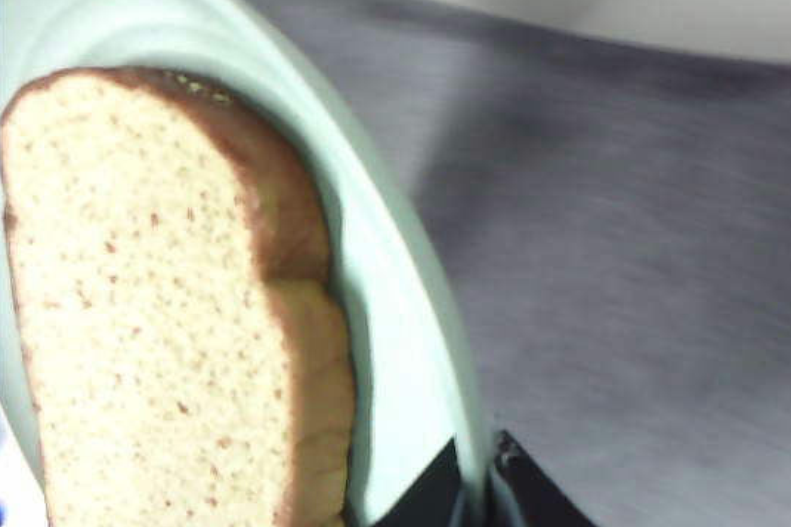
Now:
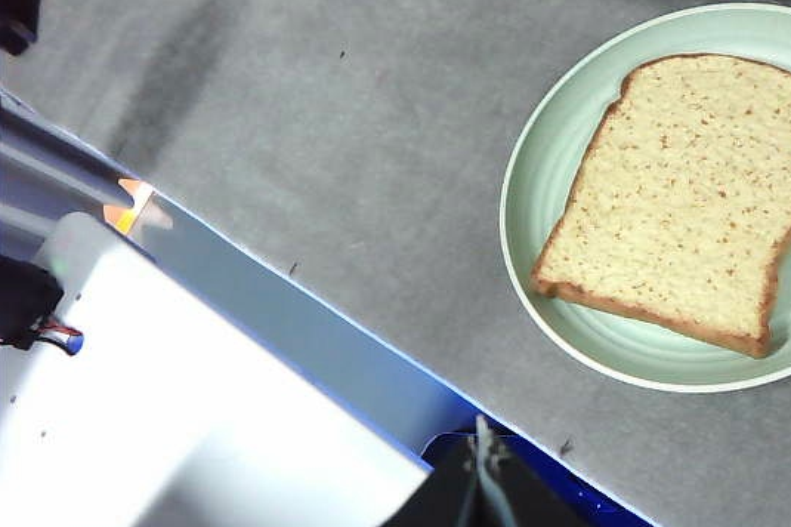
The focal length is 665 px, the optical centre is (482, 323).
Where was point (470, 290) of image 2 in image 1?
hidden
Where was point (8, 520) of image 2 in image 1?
out of view
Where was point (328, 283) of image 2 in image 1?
hidden
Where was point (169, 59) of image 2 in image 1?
hidden
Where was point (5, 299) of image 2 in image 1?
out of view
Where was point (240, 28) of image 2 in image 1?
hidden
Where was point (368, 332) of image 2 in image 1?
hidden
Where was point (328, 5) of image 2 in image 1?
hidden
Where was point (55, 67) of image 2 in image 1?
out of view
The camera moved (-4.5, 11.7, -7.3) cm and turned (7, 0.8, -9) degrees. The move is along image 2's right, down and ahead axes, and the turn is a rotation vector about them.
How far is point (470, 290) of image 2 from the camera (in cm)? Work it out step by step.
Match in image 1: hidden, so can't triangulate
Depth ≈ 38.1 cm
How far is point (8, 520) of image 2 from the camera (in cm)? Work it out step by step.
Match in image 1: out of view, so can't triangulate
Depth ≈ 47.7 cm
